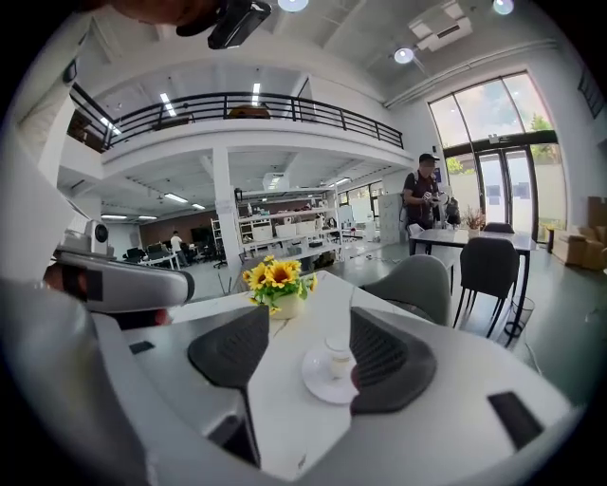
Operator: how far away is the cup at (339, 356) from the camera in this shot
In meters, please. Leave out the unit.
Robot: 0.247
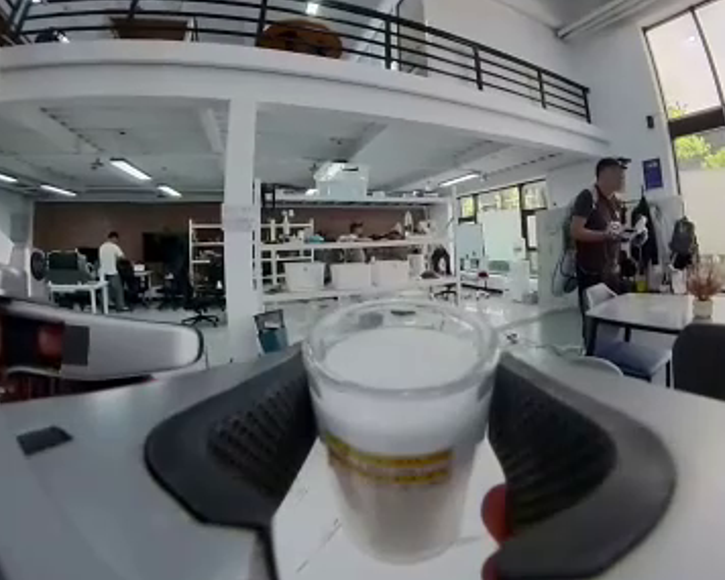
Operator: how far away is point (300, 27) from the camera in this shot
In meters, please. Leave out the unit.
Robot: 2.499
